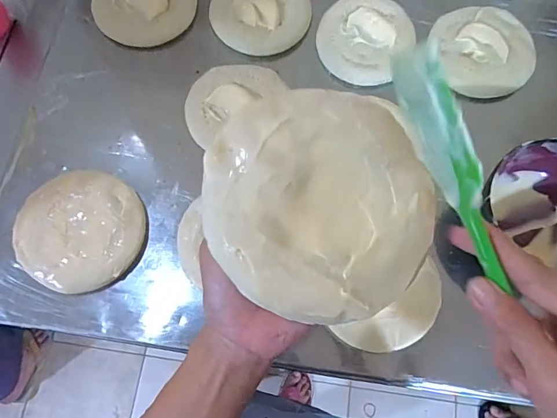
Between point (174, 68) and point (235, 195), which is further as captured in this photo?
point (174, 68)

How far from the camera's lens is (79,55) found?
600 mm

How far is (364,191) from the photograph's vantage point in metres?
0.265

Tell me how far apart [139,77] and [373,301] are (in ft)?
1.686

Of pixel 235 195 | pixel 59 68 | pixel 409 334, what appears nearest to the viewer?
pixel 235 195

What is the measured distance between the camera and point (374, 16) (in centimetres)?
61.1

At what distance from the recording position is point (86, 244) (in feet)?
1.649

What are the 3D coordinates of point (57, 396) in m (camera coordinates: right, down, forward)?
(-0.629, 0.532, 1.185)

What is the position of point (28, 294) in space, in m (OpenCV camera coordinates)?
(-0.303, 0.104, 0.505)

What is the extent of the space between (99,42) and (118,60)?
0.118ft

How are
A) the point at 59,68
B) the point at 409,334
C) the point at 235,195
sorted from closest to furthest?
the point at 235,195 → the point at 409,334 → the point at 59,68

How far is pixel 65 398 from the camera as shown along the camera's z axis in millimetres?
1187

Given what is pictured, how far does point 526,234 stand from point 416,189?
344 millimetres

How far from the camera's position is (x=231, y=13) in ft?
2.022

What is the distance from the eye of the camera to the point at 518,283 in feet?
0.749

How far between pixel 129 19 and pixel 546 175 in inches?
24.10

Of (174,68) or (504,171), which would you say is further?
(174,68)

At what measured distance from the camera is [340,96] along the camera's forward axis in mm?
265

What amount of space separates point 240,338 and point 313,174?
0.111 metres

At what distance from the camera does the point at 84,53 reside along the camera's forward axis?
60.4 cm

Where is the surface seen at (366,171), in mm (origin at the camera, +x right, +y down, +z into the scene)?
(56, -24, 266)

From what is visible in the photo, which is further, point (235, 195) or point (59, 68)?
point (59, 68)

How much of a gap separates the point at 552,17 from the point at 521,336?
724mm
